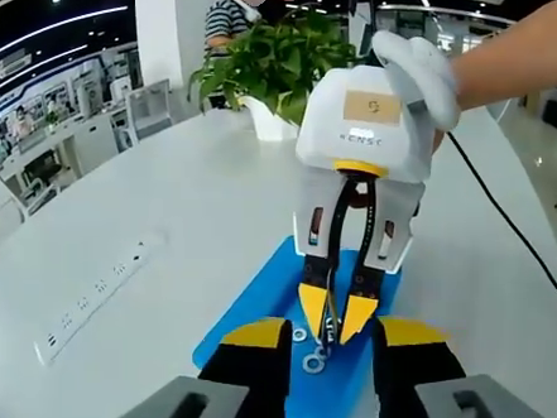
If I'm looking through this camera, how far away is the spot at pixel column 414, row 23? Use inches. 158.8 inches.
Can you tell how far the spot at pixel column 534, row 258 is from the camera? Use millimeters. The spot at pixel column 534, row 258 sits about 230 millimeters away.
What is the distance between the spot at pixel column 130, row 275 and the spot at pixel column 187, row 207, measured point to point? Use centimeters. roughly 16.9 centimeters
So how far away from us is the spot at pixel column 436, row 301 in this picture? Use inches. Looks like 9.2 inches.
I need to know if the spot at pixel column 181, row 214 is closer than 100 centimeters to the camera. Yep
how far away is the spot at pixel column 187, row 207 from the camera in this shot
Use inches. It's 18.2 inches away.
